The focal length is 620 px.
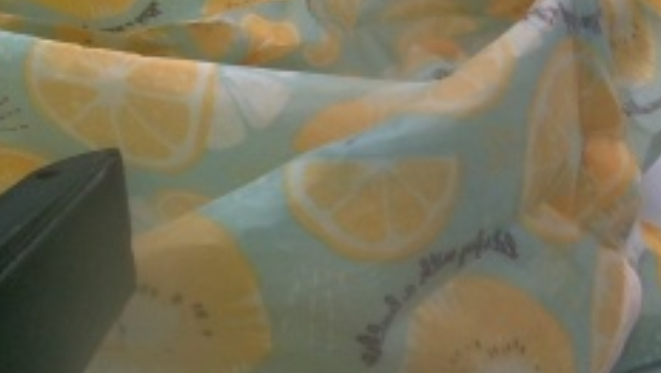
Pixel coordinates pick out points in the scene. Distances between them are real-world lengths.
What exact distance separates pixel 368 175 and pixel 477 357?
0.044 metres

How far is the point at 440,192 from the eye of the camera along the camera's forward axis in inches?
4.75

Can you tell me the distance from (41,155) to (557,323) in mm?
136

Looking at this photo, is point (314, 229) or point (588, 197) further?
point (588, 197)

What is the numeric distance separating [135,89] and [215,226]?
5.3cm

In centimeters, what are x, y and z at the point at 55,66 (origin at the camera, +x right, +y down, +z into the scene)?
(-6.8, -3.0, 15.5)

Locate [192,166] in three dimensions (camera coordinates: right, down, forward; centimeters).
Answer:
(-3.3, -0.5, 15.1)

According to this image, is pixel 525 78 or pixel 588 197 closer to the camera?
pixel 525 78

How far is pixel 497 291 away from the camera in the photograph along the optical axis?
0.131m

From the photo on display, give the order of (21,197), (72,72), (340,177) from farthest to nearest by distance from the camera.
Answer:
(72,72)
(340,177)
(21,197)

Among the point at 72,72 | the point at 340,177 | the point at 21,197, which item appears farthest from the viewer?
the point at 72,72

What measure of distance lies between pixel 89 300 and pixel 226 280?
3.8 centimetres

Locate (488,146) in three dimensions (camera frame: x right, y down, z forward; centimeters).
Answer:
(3.2, -0.8, 12.5)

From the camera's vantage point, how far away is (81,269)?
7.8 centimetres

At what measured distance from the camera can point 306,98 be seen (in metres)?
0.138

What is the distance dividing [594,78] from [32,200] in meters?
0.131

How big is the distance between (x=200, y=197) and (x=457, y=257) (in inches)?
2.49

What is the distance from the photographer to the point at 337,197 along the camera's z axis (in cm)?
11.5

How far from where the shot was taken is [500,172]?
12.8cm

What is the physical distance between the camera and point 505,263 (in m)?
0.134

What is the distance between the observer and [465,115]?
12.1 centimetres

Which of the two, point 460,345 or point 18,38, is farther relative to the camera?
point 18,38

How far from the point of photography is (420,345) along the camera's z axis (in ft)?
0.402
